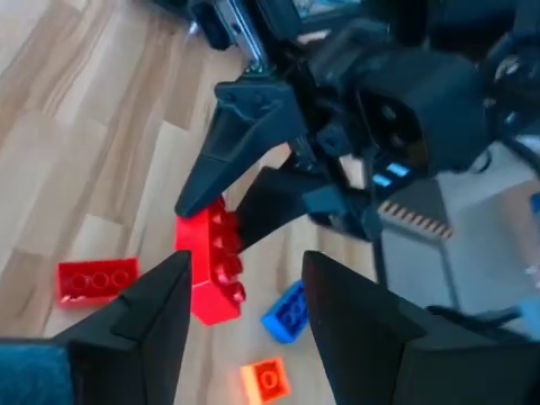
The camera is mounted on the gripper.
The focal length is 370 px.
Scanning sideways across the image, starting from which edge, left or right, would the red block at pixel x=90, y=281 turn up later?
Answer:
Right.
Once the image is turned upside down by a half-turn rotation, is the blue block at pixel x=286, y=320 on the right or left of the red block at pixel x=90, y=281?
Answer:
Left.
